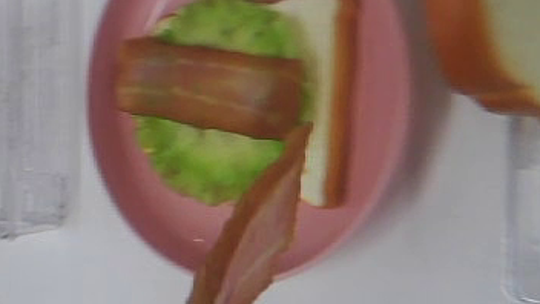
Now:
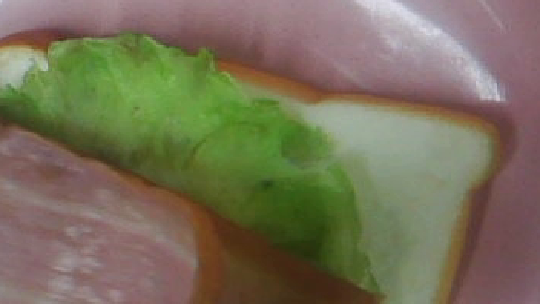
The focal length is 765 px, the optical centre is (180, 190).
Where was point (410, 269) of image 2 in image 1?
[320, 55]
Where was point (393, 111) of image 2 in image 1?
out of view
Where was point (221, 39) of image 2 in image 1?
out of view
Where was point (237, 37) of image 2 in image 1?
out of view
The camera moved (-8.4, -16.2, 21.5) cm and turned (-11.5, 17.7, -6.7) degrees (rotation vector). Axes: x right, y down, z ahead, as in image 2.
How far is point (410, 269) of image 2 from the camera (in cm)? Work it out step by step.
Same point in image 1: (320, 55)
Lens distortion: small
With the camera's turn undone = (320, 55) rotated by (11.5, -17.7, 6.7) degrees = (107, -105)
Shift in y = -105 - 269 = -374 px
Pixels from centre = -105 - 190 = -295 px
Depth = (focal length * move down - pixels from centre * move ahead) / shift = (765 * (-16.2) - (-295) * 21.5) / (-374) = (-12393 - (-6342.5)) / (-374) = -6050.5 / (-374) = 16.2 cm
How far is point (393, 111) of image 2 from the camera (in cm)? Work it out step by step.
Same point in image 1: out of view, so can't triangulate
Depth: about 16.3 cm
